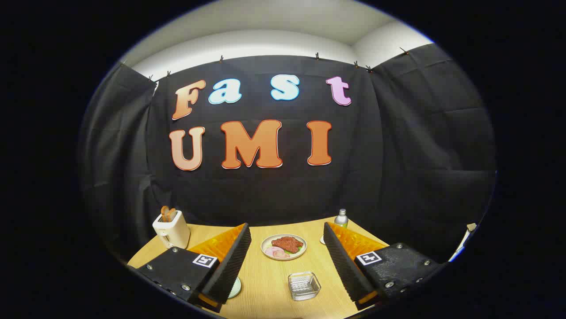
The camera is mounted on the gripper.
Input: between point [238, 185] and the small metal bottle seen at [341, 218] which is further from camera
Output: point [238, 185]
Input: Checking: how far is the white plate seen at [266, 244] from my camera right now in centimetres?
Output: 55.6 centimeters
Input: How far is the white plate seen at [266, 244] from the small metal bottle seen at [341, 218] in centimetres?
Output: 35.0 centimeters
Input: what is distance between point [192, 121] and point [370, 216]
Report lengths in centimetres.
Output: 144.5 centimeters
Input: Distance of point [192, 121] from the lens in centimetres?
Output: 70.6 centimeters
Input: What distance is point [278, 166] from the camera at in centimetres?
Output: 80.3 centimeters
